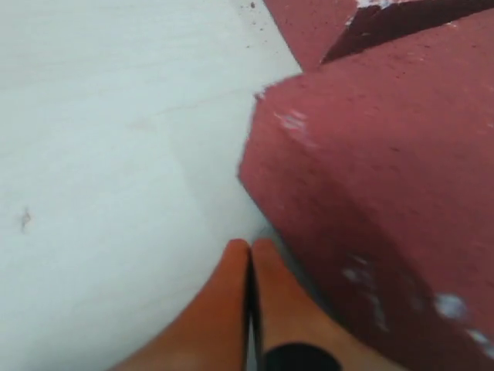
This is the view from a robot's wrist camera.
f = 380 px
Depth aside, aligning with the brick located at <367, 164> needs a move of 3.0 cm right and 3.8 cm up.
